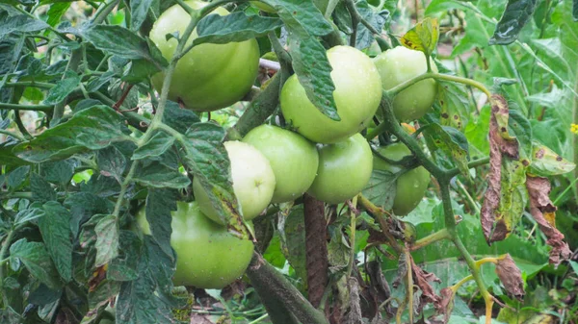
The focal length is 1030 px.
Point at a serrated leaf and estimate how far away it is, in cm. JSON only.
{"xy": [76, 136], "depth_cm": 66.3}
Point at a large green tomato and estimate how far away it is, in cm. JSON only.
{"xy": [203, 249], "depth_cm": 73.9}
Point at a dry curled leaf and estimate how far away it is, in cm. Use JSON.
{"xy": [546, 217], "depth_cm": 85.8}
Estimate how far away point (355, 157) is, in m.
0.788
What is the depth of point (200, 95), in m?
0.753
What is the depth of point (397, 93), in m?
0.835
